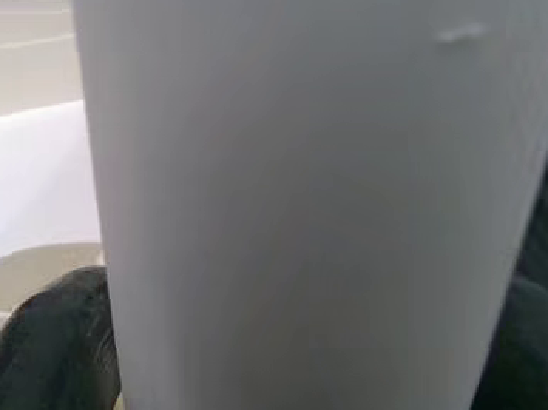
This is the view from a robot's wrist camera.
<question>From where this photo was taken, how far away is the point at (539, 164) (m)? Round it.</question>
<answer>0.06m</answer>
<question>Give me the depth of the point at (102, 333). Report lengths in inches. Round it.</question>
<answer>3in</answer>
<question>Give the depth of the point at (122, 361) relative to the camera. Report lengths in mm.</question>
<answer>63mm</answer>
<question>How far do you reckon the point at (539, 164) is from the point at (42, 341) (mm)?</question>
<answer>52mm</answer>
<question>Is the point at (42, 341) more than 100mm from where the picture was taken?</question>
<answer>no</answer>
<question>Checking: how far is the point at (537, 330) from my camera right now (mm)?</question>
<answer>66mm</answer>
